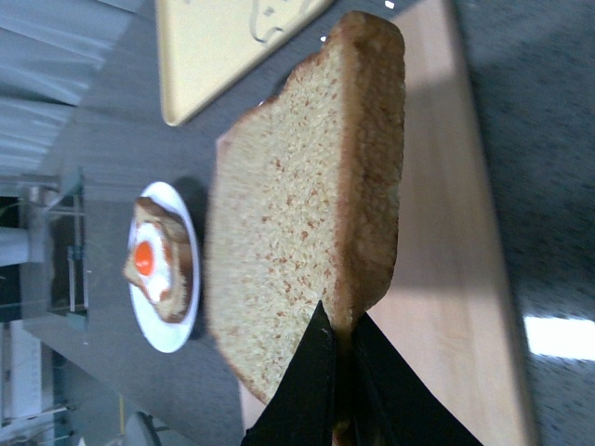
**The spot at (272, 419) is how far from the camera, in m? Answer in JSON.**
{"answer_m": 0.061}

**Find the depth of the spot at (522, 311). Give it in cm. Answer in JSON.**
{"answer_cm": 17.9}

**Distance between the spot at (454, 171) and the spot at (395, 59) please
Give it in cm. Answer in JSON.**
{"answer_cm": 11.7}

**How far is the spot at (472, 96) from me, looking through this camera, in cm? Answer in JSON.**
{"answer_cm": 18.9}

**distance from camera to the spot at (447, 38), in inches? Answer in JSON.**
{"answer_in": 7.4}

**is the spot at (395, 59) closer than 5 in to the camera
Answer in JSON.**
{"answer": true}

